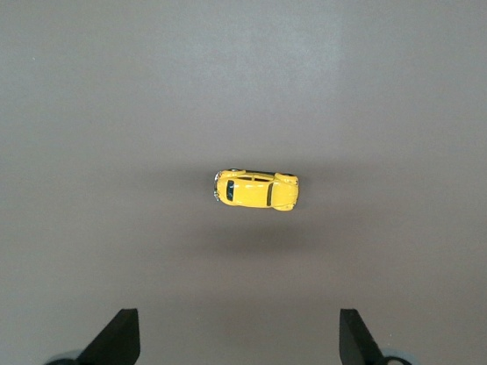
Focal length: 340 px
- Determine the vertical component, in the gripper camera image, of the yellow beetle car @ (239, 187)'s offset from the gripper's pointing line. In cm, please. Roughly is fine.
= up by 4
- remaining TCP advance to the yellow beetle car @ (239, 187), in cm? Roughly is fine. Number only.
= 26
- how far is the yellow beetle car @ (239, 187) off the gripper centerline, left or right, in cm? Roughly is fine.
= left by 2
